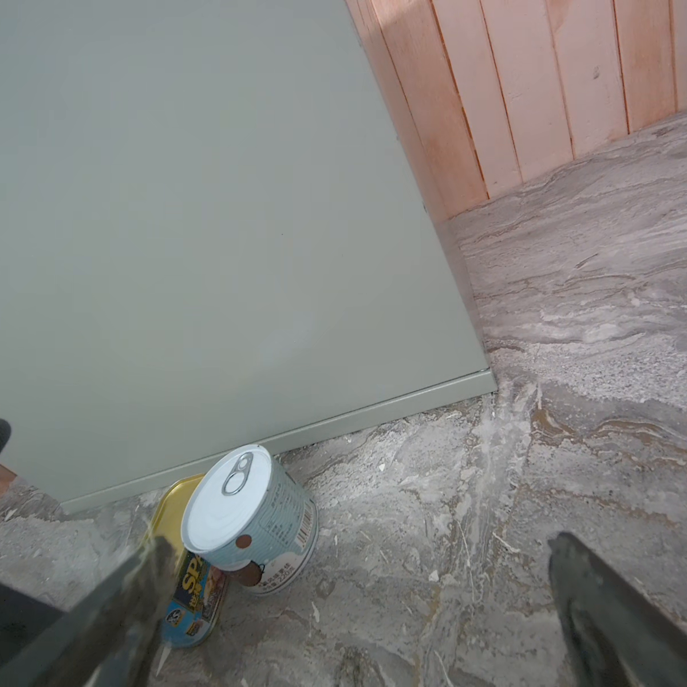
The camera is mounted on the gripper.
**I want to know the distance between the gripper fingertips and the white lid. [millimetres] Tell me briefly.**
The gap from the gripper tips to the white lid is around 202 mm.

